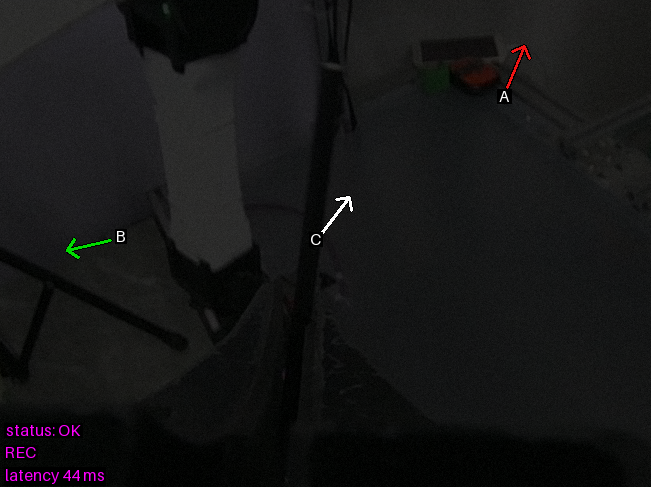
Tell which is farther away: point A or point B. point A
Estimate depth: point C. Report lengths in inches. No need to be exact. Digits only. 32
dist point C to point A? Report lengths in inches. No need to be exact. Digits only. 21
